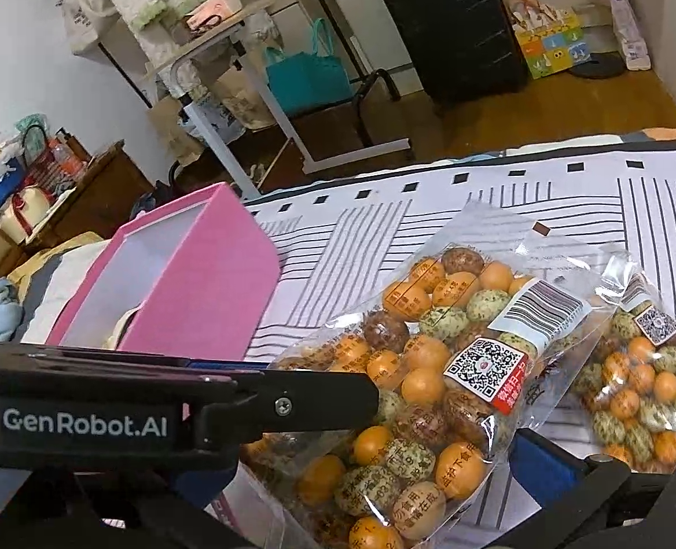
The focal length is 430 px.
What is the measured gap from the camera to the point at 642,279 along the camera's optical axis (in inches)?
8.26

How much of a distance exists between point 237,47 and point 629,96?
1.222 metres

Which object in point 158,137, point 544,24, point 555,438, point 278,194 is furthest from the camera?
point 158,137

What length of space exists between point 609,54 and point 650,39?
22.3 centimetres

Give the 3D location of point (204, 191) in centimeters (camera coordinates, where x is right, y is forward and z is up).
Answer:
(-12.8, 39.7, 8.2)

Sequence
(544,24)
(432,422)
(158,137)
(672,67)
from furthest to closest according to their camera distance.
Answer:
(158,137)
(544,24)
(672,67)
(432,422)

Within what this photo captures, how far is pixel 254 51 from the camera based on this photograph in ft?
4.943

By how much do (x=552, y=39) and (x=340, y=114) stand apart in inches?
32.45

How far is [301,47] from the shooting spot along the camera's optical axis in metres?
1.647

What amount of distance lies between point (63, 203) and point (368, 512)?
1368mm

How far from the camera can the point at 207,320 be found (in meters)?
0.344

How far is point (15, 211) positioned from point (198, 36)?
0.807 meters

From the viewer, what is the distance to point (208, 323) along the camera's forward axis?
34.5 cm

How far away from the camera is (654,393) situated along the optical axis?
163 mm

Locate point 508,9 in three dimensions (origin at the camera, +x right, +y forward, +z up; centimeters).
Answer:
(57.5, 125.2, 97.8)

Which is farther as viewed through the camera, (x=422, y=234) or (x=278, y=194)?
(x=278, y=194)

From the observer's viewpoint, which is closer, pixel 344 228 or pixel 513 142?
pixel 344 228

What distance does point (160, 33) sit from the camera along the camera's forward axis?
1.215 meters

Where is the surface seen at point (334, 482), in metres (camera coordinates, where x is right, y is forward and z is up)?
(-0.002, 0.120, -0.062)

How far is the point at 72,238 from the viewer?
45.11 inches

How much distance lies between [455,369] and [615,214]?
0.233 m

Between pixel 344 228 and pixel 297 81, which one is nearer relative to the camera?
pixel 344 228

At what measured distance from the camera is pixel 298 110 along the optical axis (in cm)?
144.8
